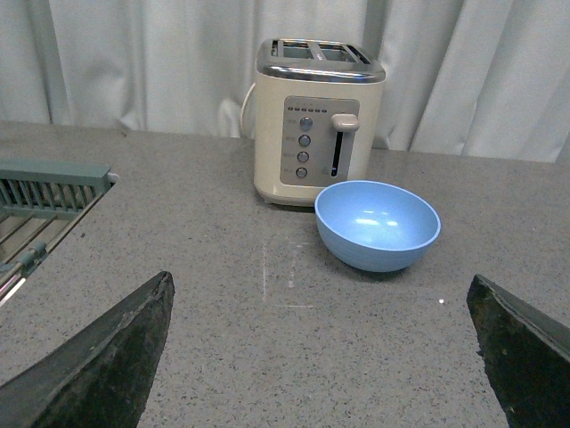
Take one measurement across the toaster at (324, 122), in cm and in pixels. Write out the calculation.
Actual span ≈ 14.4 cm
Edge pixels: (256, 120), (375, 125)
Span in pixels = √((375 - 256)² + (125 - 120)²) = 119 px
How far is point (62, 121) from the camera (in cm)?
72.6
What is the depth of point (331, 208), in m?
0.432
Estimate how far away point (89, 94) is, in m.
0.679
